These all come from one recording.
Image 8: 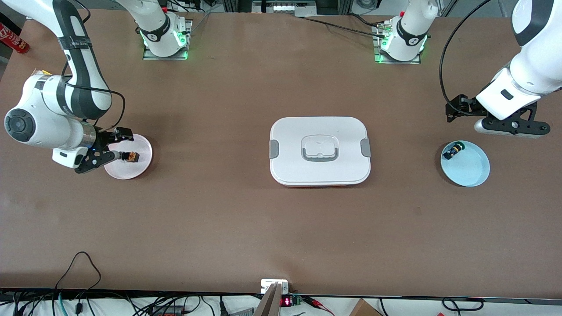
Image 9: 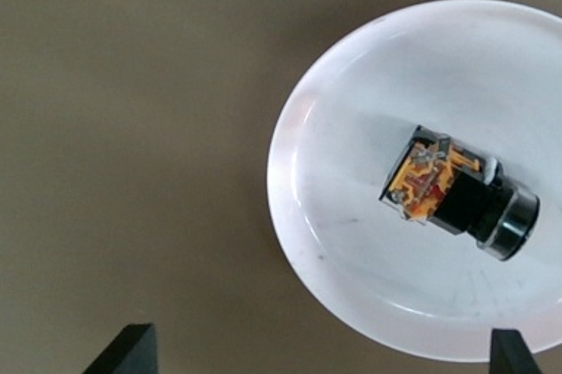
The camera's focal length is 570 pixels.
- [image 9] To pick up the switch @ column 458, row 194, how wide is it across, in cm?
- 3.9 cm
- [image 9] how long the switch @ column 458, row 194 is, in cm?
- 6.6 cm
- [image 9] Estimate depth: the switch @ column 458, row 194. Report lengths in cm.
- 25.1 cm
